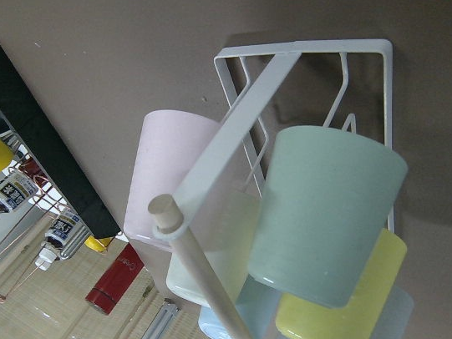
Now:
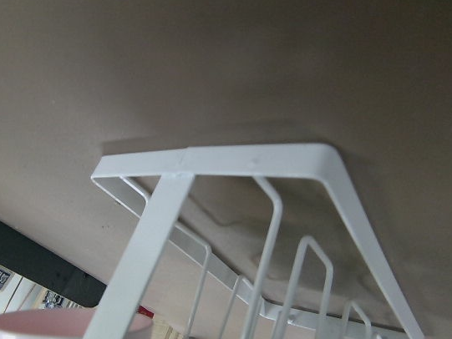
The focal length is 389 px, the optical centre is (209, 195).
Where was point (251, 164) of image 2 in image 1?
[340, 46]
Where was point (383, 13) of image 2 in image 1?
out of view
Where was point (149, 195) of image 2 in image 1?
[248, 79]
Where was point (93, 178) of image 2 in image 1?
[215, 59]
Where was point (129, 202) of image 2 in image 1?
[226, 88]
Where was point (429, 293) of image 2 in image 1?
[411, 187]
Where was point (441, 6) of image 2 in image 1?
out of view
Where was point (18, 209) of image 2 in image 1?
[92, 112]
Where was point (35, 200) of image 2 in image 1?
[120, 100]
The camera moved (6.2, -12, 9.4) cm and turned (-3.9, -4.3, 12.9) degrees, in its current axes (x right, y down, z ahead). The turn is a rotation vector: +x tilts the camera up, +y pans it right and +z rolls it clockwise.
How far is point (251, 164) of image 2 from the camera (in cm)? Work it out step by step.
Match in image 1: (340, 46)
Lens distortion: small
With the camera's turn undone = (340, 46) rotated by (3.9, 4.3, -12.9) degrees = (336, -20)
Parallax in y = -20 - 164 = -184 px
Pixels from centre = -20 - 195 = -215 px
Depth = (focal length * move down - pixels from centre * move ahead) / parallax = (389 * (-12) - (-215) * 9.4) / (-184) = (-4668 - (-2021)) / (-184) = -2647 / (-184) = 14.4 cm
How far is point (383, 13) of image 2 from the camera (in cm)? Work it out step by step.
Match in image 1: out of view, so can't triangulate
Depth by eye ~ 8.8 cm
